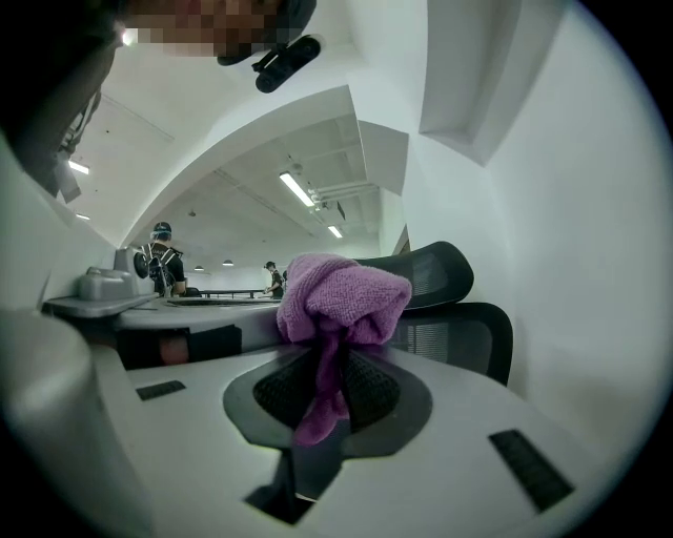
1. Q: distance between the spot at (400, 370) and the spot at (408, 266)?
[A] 30 cm
[B] 21 cm
[A]
2. How far does the spot at (283, 361) lie from the point of view of this shot?
[A] 7 cm
[B] 11 cm
[C] 3 cm
[D] 5 cm
[A]
3. how far apart the spot at (350, 278) and the spot at (427, 286)
[A] 15 cm
[B] 27 cm
[B]
4. Range to the spot at (408, 266)?
[A] 46 cm
[B] 64 cm
[C] 32 cm
[C]
